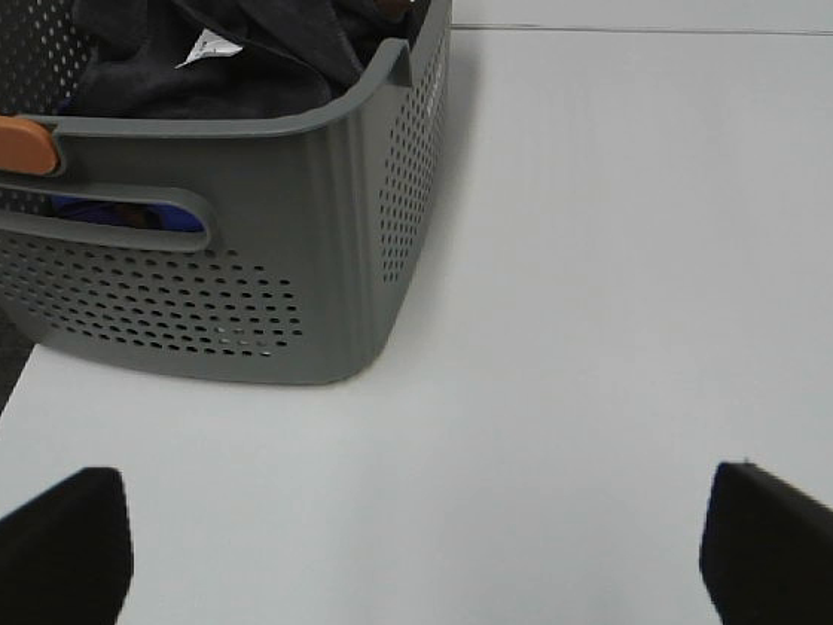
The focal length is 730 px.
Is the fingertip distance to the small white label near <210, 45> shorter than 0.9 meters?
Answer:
Yes.
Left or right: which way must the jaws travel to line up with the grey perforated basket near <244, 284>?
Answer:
Left.
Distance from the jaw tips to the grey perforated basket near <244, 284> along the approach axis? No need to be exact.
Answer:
9 inches.
